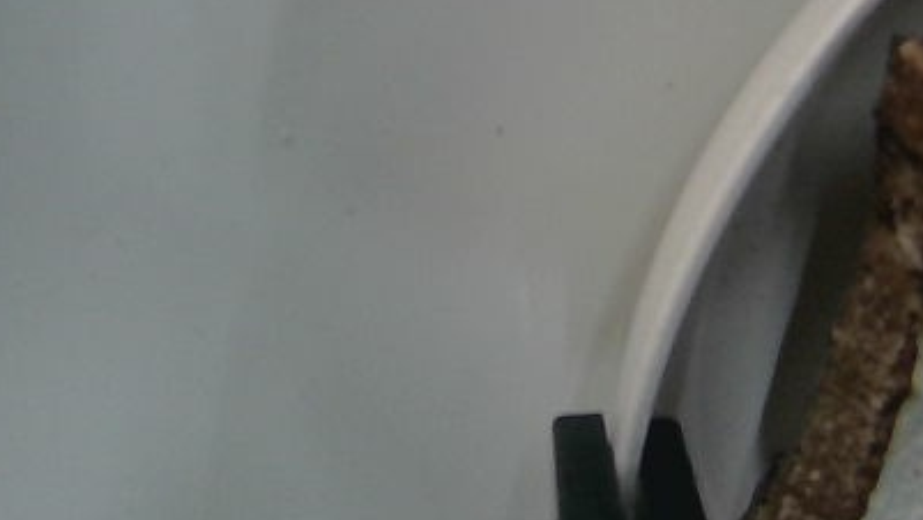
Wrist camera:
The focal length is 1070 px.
The sideways and vertical offset from the gripper's axis to the plate at x=758, y=249 is 2.4 centimeters to the right and 3.3 centimeters up.
The approach-axis offset between the TCP and the plate at x=758, y=249 is 1.6 centimeters.
